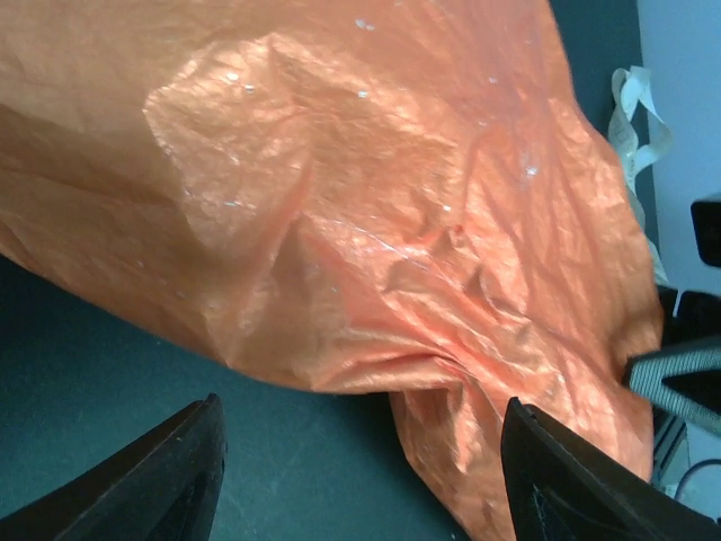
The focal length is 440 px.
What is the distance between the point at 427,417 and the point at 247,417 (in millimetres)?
63

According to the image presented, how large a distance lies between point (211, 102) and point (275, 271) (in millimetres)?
42

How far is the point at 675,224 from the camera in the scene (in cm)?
63.7

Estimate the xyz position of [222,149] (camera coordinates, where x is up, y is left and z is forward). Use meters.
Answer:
(0.024, 0.026, 0.083)

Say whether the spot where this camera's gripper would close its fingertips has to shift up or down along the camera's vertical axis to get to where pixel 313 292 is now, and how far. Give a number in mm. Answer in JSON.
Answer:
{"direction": "up", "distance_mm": 28}

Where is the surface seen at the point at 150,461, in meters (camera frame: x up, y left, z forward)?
(-0.028, 0.032, 0.066)

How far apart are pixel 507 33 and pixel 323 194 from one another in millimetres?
89

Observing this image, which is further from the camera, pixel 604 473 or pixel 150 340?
pixel 150 340

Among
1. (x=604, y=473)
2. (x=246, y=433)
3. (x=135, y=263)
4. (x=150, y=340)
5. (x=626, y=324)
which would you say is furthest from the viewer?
(x=626, y=324)

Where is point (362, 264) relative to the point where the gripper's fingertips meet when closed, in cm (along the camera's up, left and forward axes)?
(3.6, 0.1, 2.7)

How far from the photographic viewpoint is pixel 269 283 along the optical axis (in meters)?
0.107

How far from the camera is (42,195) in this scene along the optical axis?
7.9cm

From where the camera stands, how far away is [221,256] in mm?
93

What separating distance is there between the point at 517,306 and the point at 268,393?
97mm

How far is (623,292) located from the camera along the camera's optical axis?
0.231 meters

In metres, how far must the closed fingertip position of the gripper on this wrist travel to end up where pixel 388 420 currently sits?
0.115

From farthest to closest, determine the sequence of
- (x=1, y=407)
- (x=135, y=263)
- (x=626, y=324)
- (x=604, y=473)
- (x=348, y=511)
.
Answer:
(x=626, y=324) → (x=348, y=511) → (x=1, y=407) → (x=135, y=263) → (x=604, y=473)

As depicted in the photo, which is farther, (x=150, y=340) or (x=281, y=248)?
(x=150, y=340)

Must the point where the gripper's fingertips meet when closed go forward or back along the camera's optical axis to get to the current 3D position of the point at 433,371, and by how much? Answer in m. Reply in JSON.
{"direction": "forward", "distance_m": 0.043}

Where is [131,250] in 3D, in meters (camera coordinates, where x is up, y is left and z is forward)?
(0.005, 0.045, 0.086)

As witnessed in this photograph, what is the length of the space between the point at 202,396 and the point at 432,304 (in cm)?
8.1

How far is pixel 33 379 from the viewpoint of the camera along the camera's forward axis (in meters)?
0.114

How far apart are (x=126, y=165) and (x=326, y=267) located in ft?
0.175

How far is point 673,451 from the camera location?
1.988 ft

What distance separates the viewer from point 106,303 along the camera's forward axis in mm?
98

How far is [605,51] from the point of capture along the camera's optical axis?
19.03 inches

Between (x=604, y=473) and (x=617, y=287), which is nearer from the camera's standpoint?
(x=604, y=473)
